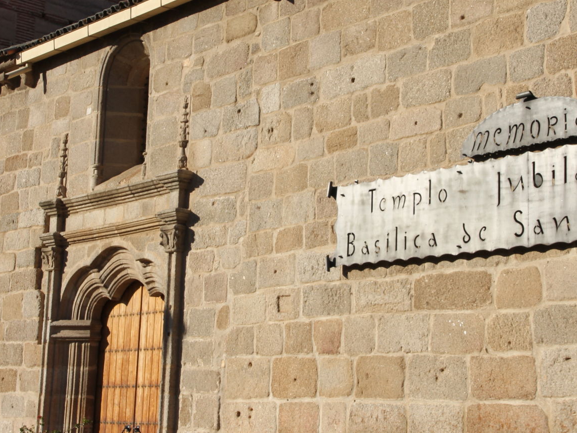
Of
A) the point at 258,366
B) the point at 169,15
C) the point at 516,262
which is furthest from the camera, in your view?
the point at 169,15

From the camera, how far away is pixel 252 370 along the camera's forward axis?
29.5 ft

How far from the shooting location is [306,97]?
905 centimetres

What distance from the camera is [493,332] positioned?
733cm

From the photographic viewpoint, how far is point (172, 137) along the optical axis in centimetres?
1034

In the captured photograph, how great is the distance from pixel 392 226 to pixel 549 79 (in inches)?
60.7

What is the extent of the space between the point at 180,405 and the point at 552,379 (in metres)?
3.75

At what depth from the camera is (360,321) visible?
26.9 feet

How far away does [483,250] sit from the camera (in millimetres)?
7435

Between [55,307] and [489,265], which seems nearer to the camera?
[489,265]

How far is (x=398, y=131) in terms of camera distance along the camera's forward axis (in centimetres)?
823

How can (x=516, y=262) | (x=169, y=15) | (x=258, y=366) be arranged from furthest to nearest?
(x=169, y=15) > (x=258, y=366) > (x=516, y=262)

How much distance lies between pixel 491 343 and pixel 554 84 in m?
1.73

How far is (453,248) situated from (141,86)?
195 inches

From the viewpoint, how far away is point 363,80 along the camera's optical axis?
859cm

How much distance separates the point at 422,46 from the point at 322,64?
1057 mm

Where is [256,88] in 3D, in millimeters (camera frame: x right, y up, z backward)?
(-274, 1096, -9548)

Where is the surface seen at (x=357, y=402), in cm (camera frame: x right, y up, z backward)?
(49, -134, -813)

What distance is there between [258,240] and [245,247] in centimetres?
19

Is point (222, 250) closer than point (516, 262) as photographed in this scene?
No

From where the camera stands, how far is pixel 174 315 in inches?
385

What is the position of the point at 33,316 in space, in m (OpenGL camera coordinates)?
(-2.62, -1.03, -11.54)

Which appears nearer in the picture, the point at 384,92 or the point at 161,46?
the point at 384,92
